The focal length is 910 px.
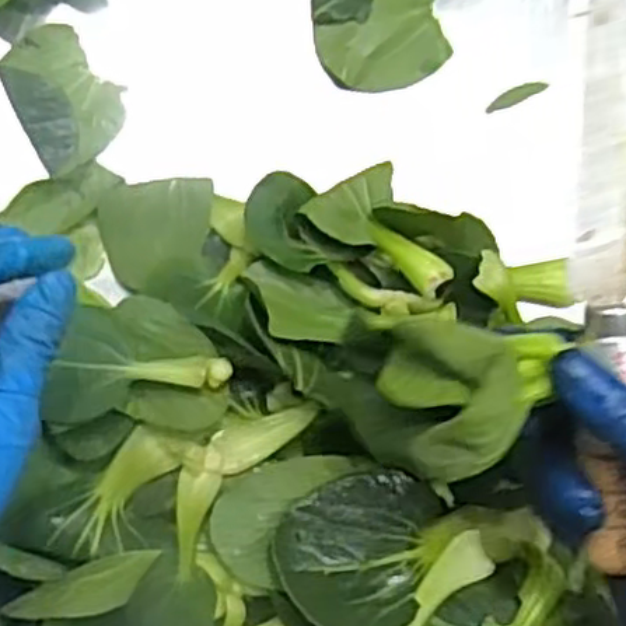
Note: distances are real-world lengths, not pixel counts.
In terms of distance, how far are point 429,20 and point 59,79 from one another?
0.556 feet

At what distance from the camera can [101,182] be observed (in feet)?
1.309

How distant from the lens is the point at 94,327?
0.375m

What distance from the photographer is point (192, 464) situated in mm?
367

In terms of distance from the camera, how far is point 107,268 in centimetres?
40.2

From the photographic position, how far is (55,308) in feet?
1.000

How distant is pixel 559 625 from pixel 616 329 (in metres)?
0.139

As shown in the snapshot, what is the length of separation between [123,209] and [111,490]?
0.394 ft

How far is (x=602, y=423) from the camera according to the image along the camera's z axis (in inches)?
11.40

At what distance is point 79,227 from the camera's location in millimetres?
399

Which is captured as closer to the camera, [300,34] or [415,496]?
[415,496]

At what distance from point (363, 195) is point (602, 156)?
12.5cm

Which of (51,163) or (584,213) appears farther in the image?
(51,163)

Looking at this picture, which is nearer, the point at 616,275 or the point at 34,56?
the point at 616,275

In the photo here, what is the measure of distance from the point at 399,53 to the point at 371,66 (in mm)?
15

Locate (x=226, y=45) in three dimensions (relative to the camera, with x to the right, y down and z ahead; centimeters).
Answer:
(-4.2, -12.8, 43.5)

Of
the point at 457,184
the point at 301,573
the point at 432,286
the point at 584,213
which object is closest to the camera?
the point at 584,213

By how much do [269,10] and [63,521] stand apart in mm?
251

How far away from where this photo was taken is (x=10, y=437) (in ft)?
0.933

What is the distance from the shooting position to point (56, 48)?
1.307ft

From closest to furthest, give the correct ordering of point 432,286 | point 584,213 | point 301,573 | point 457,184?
point 584,213
point 301,573
point 432,286
point 457,184

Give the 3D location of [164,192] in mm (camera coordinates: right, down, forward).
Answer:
(-63, -51, 385)

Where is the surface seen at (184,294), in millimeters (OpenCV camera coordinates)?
(-53, -7, 374)
